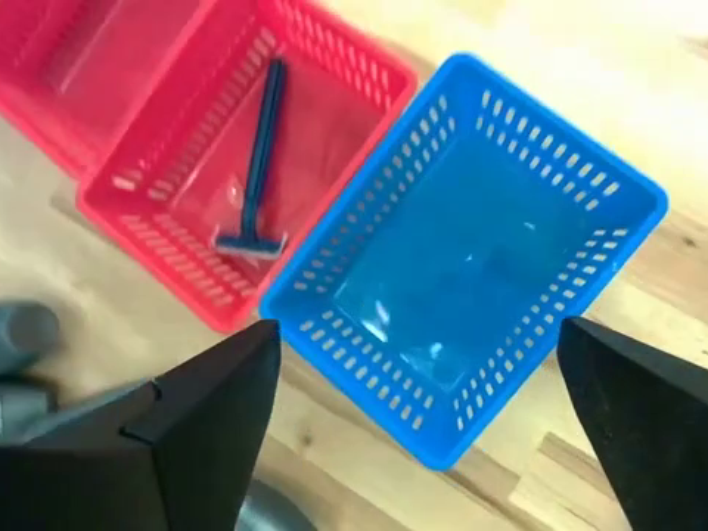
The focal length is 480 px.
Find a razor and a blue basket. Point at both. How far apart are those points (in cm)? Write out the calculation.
Razor: pixel (258, 155), depth ≈ 26.9 cm
Blue basket: pixel (462, 279), depth ≈ 26.2 cm
Offset across the image ≈ 13.2 cm
Depth offset = 26.9 − 26.2 = 0.7 cm
Distance = √(offset across the image² + depth offset²) = √(13.2² + 0.7²) = 13.2 cm
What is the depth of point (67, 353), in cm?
30.7
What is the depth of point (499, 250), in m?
0.258
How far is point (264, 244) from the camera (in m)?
0.270
